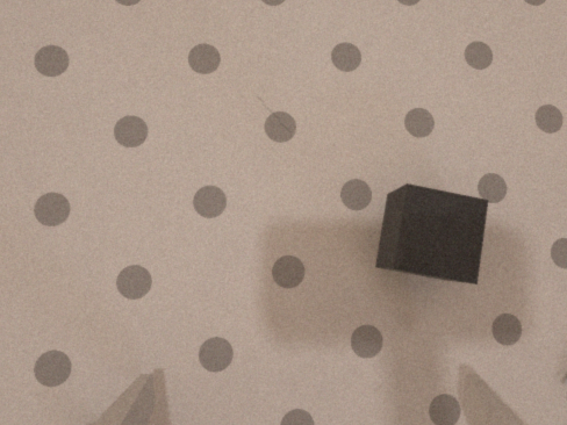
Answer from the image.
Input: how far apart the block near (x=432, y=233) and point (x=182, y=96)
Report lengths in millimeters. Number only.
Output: 87
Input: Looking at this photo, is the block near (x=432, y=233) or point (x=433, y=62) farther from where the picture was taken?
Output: point (x=433, y=62)
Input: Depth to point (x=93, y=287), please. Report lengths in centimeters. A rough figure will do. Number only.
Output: 14
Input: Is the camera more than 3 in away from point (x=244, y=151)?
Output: Yes
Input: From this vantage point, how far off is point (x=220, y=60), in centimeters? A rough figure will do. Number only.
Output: 15
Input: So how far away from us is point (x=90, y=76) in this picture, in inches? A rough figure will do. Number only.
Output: 6
